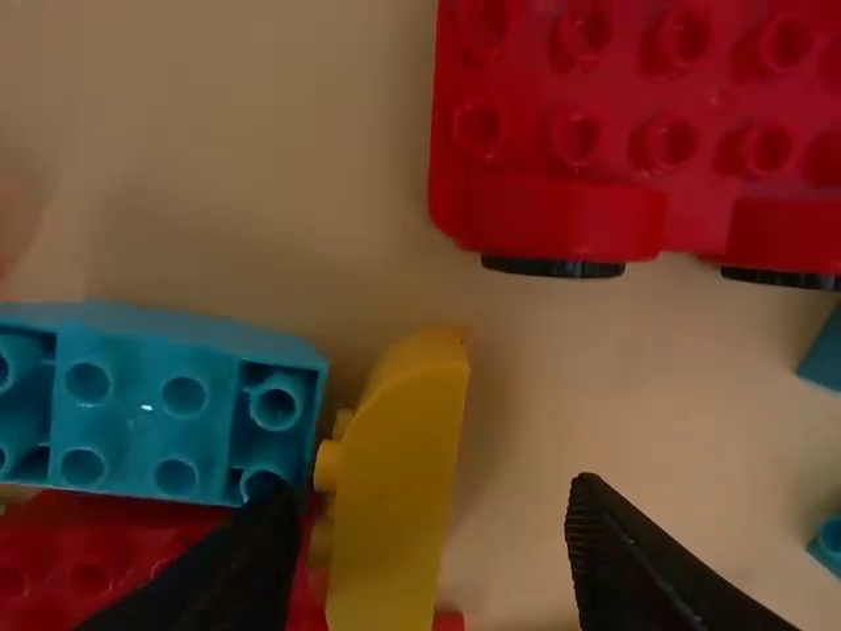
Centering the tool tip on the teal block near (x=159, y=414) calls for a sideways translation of 48 mm to the left.
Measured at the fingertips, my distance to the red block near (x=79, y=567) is 66 mm.
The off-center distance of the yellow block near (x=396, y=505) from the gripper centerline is 7 mm to the left.
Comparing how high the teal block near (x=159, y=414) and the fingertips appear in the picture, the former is higher.
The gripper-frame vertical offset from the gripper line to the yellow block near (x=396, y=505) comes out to 6 mm up.
